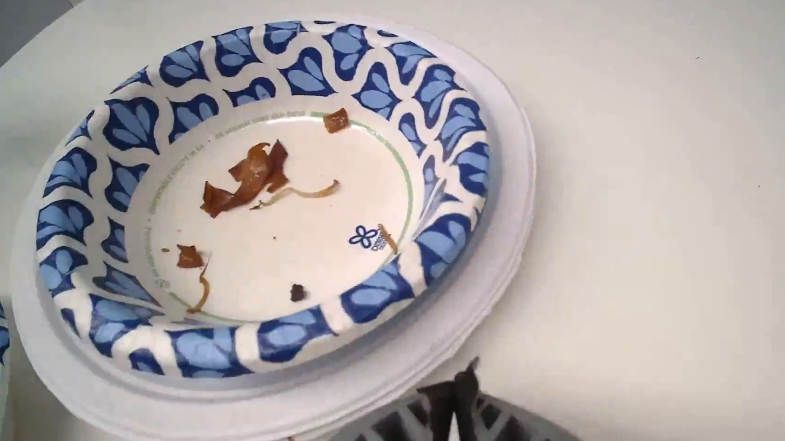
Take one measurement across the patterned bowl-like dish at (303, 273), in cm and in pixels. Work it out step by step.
Actual size ≈ 17.5 cm
Edges: (57, 307), (463, 86)
Size in the image = √((463 − 57)² + (307 − 86)²) = 462 px
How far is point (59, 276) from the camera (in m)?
0.141
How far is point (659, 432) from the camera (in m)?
0.159
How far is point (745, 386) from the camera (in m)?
0.164
